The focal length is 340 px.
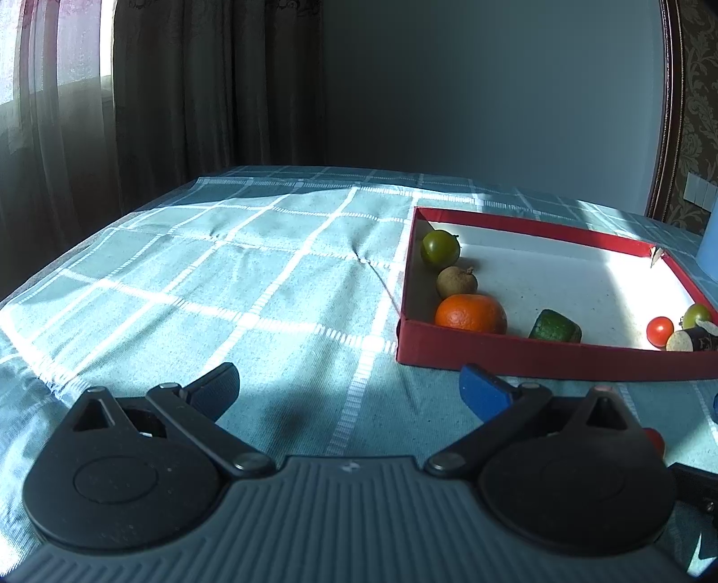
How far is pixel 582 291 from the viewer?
254 mm

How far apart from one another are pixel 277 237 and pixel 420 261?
14.9cm

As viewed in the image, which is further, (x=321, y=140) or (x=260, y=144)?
(x=321, y=140)

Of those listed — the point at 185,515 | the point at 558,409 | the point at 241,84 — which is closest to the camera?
the point at 185,515

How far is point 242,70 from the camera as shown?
2.622ft

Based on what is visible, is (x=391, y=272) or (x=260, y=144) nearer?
(x=391, y=272)

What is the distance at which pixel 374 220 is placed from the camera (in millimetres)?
379

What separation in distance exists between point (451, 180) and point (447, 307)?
43.6 centimetres

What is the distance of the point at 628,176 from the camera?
30.65 inches

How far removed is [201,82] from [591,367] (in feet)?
3.06

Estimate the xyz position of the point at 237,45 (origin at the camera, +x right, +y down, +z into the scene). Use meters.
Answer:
(-0.333, -0.706, 0.755)

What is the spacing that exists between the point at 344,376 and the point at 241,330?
80 millimetres

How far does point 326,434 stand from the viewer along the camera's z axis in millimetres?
151

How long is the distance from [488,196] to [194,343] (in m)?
0.47

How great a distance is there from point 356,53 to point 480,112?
0.51 metres

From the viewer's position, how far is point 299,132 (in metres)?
1.15

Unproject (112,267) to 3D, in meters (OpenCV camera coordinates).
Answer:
(-0.251, -0.018, 0.287)

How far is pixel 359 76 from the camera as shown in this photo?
1079mm

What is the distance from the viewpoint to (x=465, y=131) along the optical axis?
1017mm

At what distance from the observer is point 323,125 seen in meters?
1.22

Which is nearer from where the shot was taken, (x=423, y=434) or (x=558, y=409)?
(x=558, y=409)

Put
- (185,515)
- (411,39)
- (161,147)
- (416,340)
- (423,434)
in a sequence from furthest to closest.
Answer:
(411,39) > (161,147) > (416,340) > (423,434) > (185,515)

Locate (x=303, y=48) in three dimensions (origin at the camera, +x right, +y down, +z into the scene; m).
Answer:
(-0.181, -0.894, 1.026)
